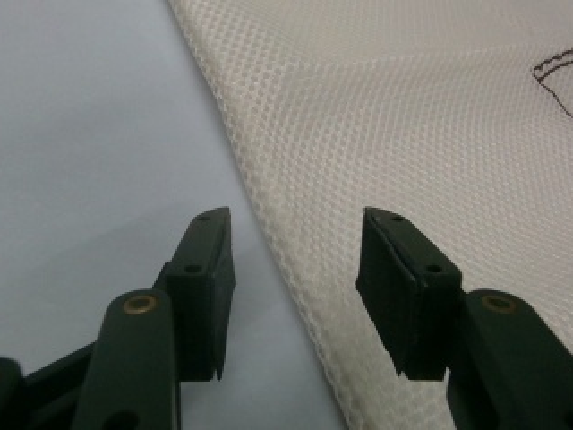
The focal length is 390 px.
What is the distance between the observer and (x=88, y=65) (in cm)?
14.8

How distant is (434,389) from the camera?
10.8 centimetres

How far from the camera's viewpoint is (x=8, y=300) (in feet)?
0.35

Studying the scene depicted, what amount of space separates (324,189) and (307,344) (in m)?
0.06

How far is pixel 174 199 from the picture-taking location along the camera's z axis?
135mm

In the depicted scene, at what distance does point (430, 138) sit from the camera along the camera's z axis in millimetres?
180

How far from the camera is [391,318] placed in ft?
0.27

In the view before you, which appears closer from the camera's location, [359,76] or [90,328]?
[90,328]

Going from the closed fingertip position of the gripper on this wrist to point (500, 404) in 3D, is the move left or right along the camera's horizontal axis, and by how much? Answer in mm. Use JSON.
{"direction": "right", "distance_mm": 28}

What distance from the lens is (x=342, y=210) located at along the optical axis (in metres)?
0.14

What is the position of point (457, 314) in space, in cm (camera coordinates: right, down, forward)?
(3.1, 1.8, 7.3)

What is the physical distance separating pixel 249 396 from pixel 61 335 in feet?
0.19

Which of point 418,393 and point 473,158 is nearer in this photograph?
point 418,393

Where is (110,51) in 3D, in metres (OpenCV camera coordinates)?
(-0.073, -0.067, 0.154)

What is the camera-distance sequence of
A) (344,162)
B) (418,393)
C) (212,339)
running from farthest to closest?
1. (344,162)
2. (418,393)
3. (212,339)

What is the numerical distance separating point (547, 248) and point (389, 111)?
8.8 cm

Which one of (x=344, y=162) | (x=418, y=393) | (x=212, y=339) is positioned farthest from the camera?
(x=344, y=162)

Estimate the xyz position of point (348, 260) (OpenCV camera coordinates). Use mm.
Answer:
(20, 15, 128)

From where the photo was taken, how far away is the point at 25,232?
11.5 cm

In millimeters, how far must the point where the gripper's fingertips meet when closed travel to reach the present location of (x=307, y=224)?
18

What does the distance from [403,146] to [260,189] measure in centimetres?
7.5

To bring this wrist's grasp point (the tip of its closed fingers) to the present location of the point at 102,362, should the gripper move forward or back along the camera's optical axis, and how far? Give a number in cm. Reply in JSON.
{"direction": "back", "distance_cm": 5.9}

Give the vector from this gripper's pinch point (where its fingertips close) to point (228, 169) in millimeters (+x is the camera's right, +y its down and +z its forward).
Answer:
(-23, -24, 30)

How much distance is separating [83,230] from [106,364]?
0.259 feet

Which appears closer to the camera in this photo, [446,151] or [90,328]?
[90,328]

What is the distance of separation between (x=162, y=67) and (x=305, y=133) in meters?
0.07

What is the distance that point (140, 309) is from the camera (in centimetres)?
6.7
